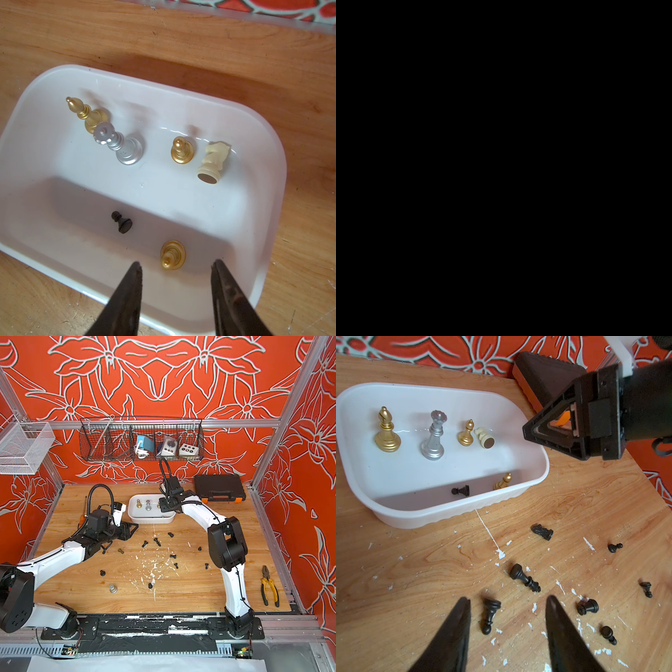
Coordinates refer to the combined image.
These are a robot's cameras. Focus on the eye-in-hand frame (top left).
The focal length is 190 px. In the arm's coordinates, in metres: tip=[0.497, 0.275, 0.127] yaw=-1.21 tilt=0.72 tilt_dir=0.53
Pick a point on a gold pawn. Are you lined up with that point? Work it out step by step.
Gold pawn: pixel (181, 151)
Where the gripper would land if lowered vertically: (193, 242)
Error right in the picture ≈ -0.010 m
Error up in the picture ≈ 0.086 m
Picture right, in the arm's axes = (cos(yaw), sin(yaw)) = (cos(-1.21), sin(-1.21)) = (0.353, -0.936)
Picture up, in the arm's axes = (-sin(yaw), cos(yaw)) = (0.936, 0.353)
Move = error right · picture right + error up · picture up = -0.010 · (0.353, -0.936) + 0.086 · (0.936, 0.353) = (0.077, 0.040) m
Target = tip + move = (0.497, 0.275) + (0.077, 0.040) = (0.574, 0.315) m
Distance to move = √(0.077² + 0.040²) = 0.087 m
Lined up (within 0.02 m)? 0.087 ≥ 0.02, so no
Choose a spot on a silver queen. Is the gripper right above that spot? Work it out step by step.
Silver queen: pixel (119, 144)
Where the gripper would land if lowered vertically: (193, 242)
Error right in the picture ≈ -0.066 m
Error up in the picture ≈ 0.086 m
Picture right, in the arm's axes = (cos(yaw), sin(yaw)) = (cos(-1.21), sin(-1.21)) = (0.353, -0.936)
Picture up, in the arm's axes = (-sin(yaw), cos(yaw)) = (0.936, 0.353)
Move = error right · picture right + error up · picture up = -0.066 · (0.353, -0.936) + 0.086 · (0.936, 0.353) = (0.057, 0.092) m
Target = tip + move = (0.497, 0.275) + (0.057, 0.092) = (0.554, 0.367) m
Distance to move = √(0.057² + 0.092²) = 0.108 m
Lined up (within 0.02 m)? 0.108 ≥ 0.02, so no
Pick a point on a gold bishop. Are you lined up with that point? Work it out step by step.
Gold bishop: pixel (86, 113)
Where the gripper would land if lowered vertically: (193, 242)
Error right in the picture ≈ -0.112 m
Error up in the picture ≈ 0.125 m
Picture right, in the arm's axes = (cos(yaw), sin(yaw)) = (cos(-1.21), sin(-1.21)) = (0.353, -0.936)
Picture up, in the arm's axes = (-sin(yaw), cos(yaw)) = (0.936, 0.353)
Move = error right · picture right + error up · picture up = -0.112 · (0.353, -0.936) + 0.125 · (0.936, 0.353) = (0.077, 0.149) m
Target = tip + move = (0.497, 0.275) + (0.077, 0.149) = (0.574, 0.424) m
Distance to move = √(0.077² + 0.149²) = 0.168 m
Lined up (within 0.02 m)? 0.168 ≥ 0.02, so no
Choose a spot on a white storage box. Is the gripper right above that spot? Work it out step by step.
White storage box: pixel (1, 162)
Where the gripper would land if lowered vertically: (193, 242)
Error right in the picture ≈ -0.176 m
Error up in the picture ≈ 0.068 m
Picture right, in the arm's axes = (cos(yaw), sin(yaw)) = (cos(-1.21), sin(-1.21)) = (0.353, -0.936)
Picture up, in the arm's axes = (-sin(yaw), cos(yaw)) = (0.936, 0.353)
Move = error right · picture right + error up · picture up = -0.176 · (0.353, -0.936) + 0.068 · (0.936, 0.353) = (0.002, 0.189) m
Target = tip + move = (0.497, 0.275) + (0.002, 0.189) = (0.499, 0.464) m
Distance to move = √(0.002² + 0.189²) = 0.189 m
Lined up (within 0.02 m)? 0.189 ≥ 0.02, so no
